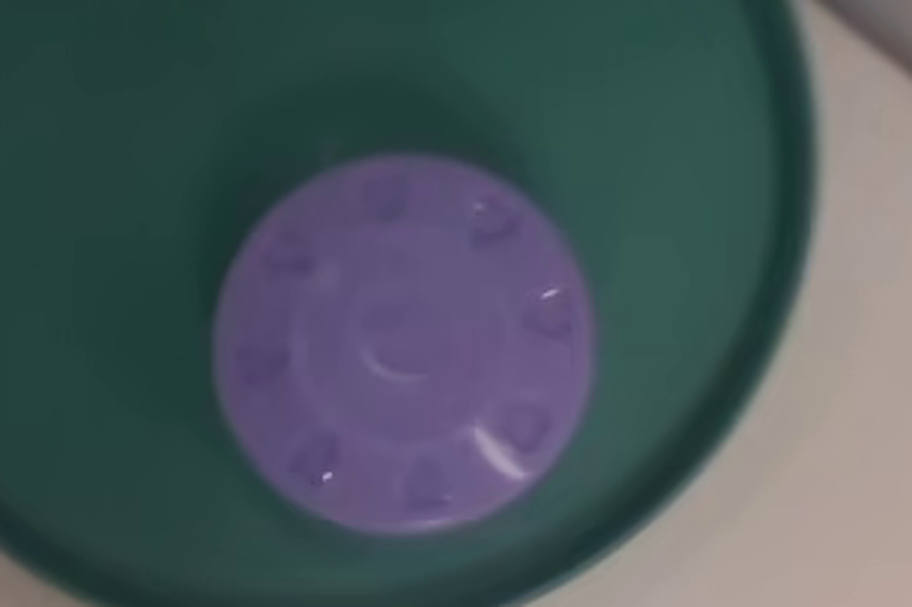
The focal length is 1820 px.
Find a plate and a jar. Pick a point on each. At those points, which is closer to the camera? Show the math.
Plate: at (43, 67), depth ~ 42.1 cm
Jar: at (402, 342), depth ~ 38.2 cm
Depths: 38.2 < 42.1
Closer to the camera: jar
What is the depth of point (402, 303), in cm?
38.4
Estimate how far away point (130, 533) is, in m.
0.396
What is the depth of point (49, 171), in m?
0.415
